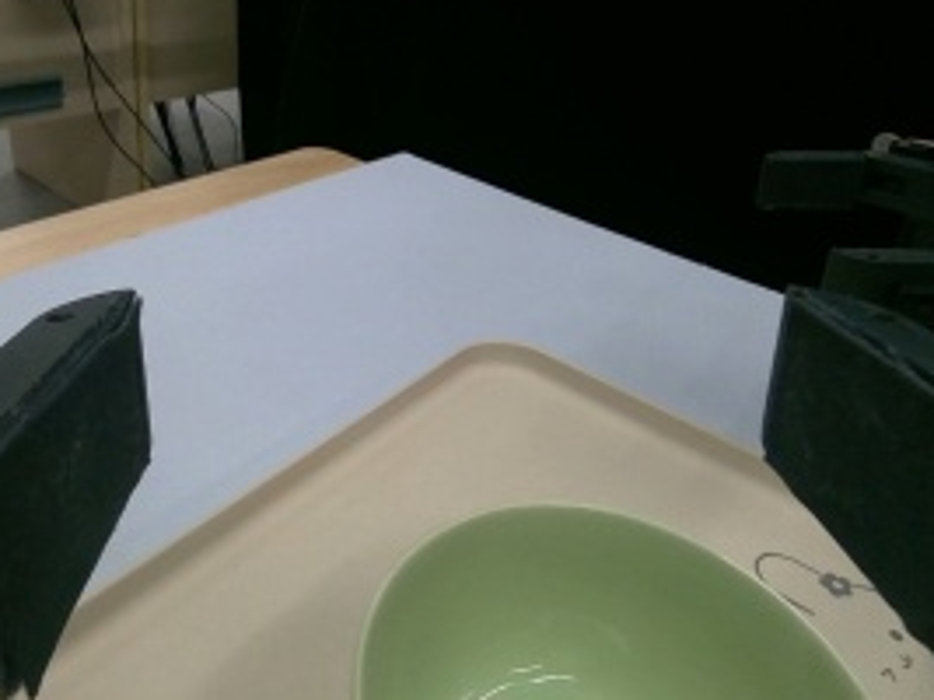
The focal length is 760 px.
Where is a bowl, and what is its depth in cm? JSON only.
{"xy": [603, 614], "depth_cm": 22.2}
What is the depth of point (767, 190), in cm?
33.6
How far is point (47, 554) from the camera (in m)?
0.072
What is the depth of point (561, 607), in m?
0.224
